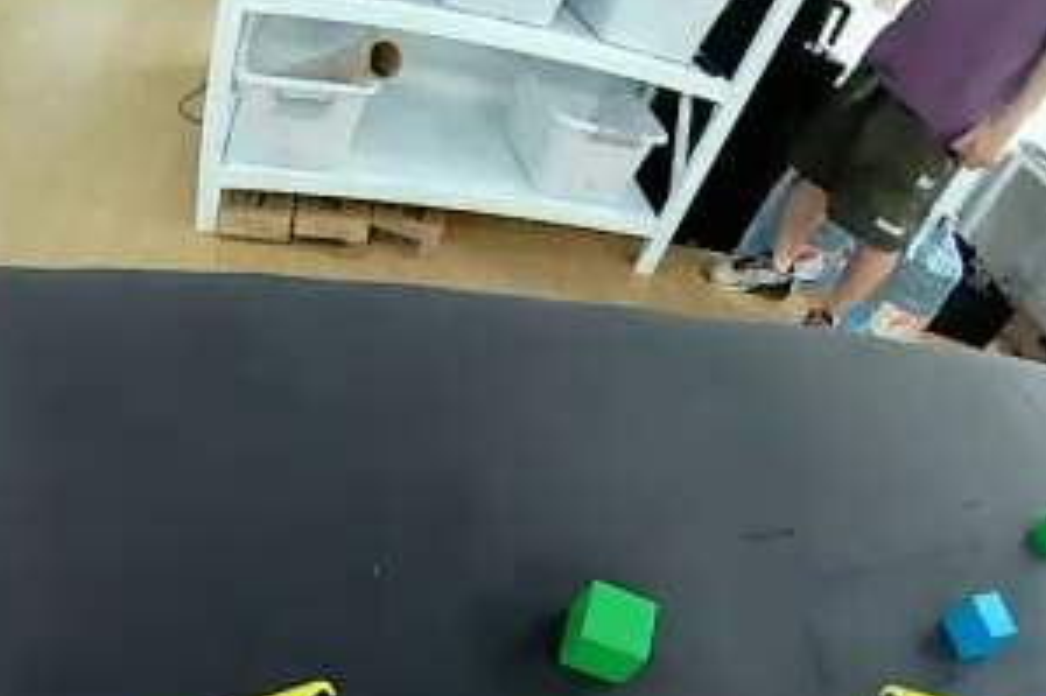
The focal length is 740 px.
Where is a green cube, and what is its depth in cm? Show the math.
Location: (613, 624)
Edge pixels: (595, 677), (624, 591)
Apparent size = √((624 − 595)² + (677 − 591)²) = 91 px
Real size ≈ 3.9 cm
Depth = focal length × real size ÷ apparent size = 740 × 3.9 ÷ 91 = 31.7 cm
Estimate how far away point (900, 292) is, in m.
1.965
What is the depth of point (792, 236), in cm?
184.7
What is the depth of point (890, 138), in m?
1.446
